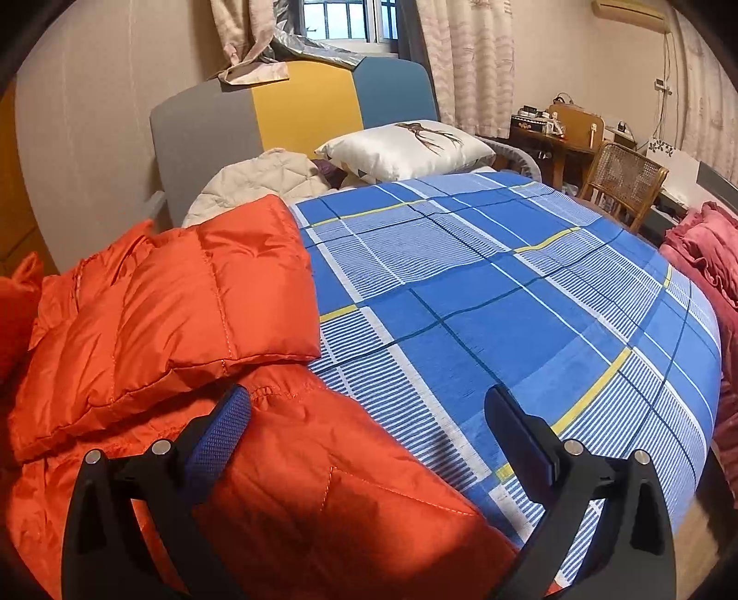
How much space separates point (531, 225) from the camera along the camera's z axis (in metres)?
0.327

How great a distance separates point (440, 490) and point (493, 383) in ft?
0.312

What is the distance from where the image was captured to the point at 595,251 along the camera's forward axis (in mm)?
278

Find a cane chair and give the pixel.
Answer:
(623, 180)

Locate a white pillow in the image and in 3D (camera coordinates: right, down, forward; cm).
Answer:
(406,148), at (9.9, -43.4, 68.3)

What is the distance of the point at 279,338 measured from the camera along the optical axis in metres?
0.130

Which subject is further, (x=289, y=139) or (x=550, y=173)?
(x=550, y=173)

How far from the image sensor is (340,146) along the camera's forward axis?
2.324 ft

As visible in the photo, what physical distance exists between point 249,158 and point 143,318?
0.920m

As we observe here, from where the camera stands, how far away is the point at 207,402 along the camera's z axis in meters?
0.115

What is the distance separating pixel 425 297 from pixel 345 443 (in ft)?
0.495

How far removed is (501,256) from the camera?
0.891 ft

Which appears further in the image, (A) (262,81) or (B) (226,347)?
(A) (262,81)

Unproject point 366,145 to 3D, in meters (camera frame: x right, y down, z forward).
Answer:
(-0.010, -0.441, 0.681)

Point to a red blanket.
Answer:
[711,259]

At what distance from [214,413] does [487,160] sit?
110.5 centimetres

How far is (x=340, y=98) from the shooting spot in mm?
846

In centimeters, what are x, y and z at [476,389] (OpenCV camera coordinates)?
(6.5, 5.0, 16.1)

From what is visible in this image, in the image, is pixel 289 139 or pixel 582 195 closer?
pixel 289 139

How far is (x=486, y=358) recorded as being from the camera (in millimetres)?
178

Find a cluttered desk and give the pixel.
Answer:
(554, 134)

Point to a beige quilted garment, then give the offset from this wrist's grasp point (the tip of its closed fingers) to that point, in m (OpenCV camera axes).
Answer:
[258,180], offset (-0.320, -0.402, 0.585)
